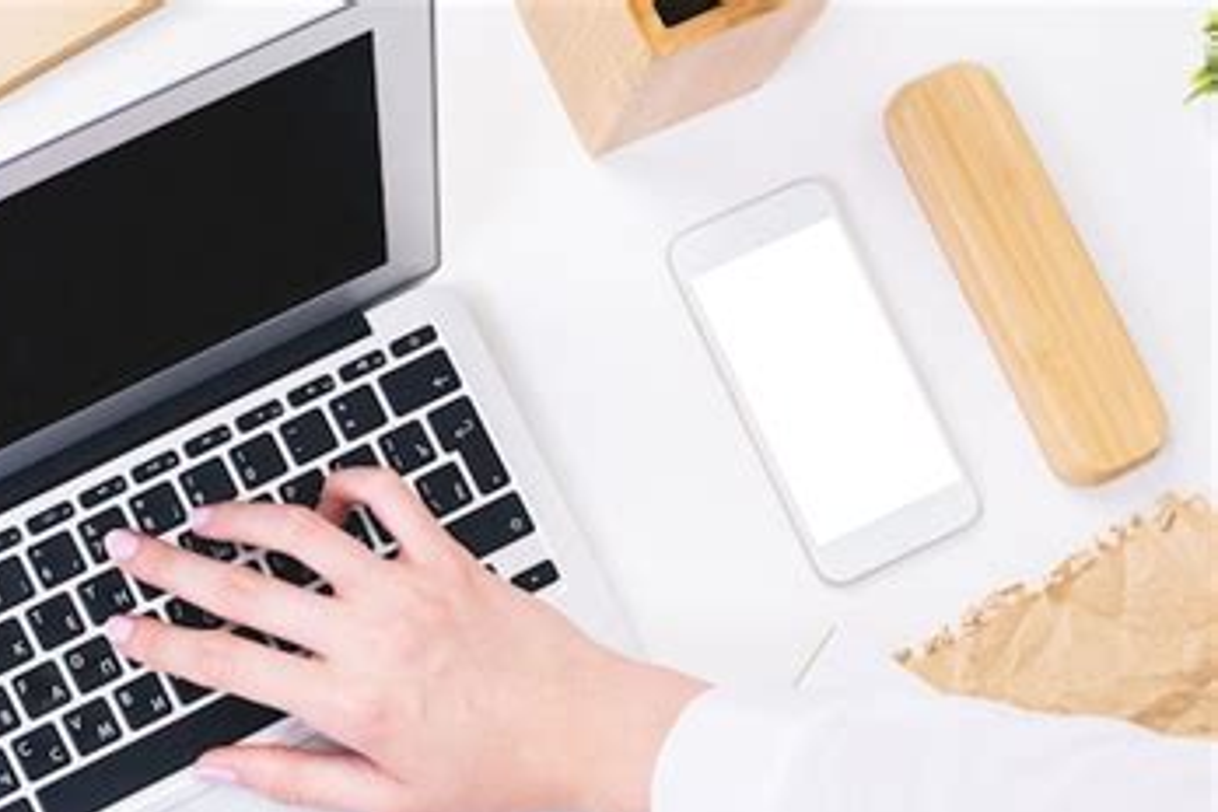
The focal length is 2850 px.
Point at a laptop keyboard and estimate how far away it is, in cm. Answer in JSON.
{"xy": [33, 663], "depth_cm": 95.3}
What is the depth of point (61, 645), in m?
0.955
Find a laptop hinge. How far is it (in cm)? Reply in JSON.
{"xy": [54, 467], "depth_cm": 96.5}
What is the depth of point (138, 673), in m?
0.959
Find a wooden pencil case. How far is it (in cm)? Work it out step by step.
Position in the image: (1027, 274)
Endpoints: (929, 75), (1125, 470)
Span in the image = √((1125 - 929)² + (470 - 75)²) = 441 px
Physical span ≈ 15.8 cm
Distance from the camera = focal length · physical span / span in the image = 2850 · 15.8 / 441 = 102.1 cm
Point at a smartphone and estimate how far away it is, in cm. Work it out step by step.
Position in the image: (824, 383)
Endpoints: (740, 208), (904, 554)
Span in the image = √((904 - 740)² + (554 - 208)²) = 383 px
Physical span ≈ 13.7 cm
Distance from the camera = focal length · physical span / span in the image = 2850 · 13.7 / 383 = 101.9 cm
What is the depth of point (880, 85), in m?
1.042
